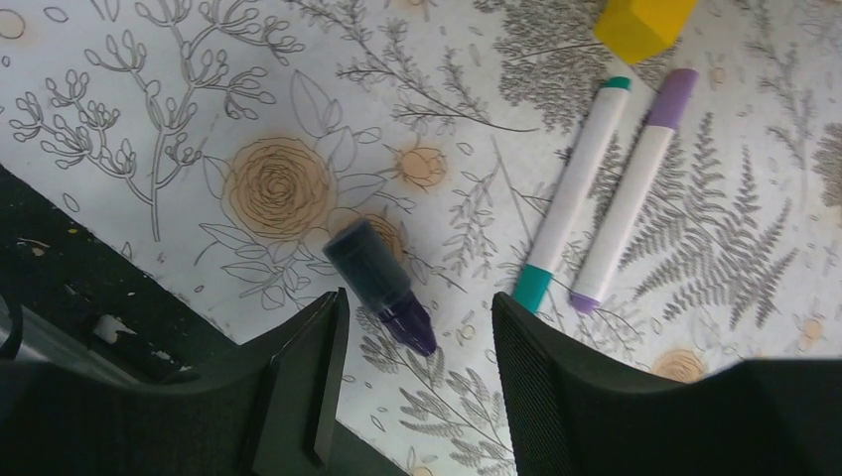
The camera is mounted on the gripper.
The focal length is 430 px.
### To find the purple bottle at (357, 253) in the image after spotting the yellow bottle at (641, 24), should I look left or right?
left

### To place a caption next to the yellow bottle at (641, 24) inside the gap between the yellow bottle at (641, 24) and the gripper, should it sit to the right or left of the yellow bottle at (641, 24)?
left

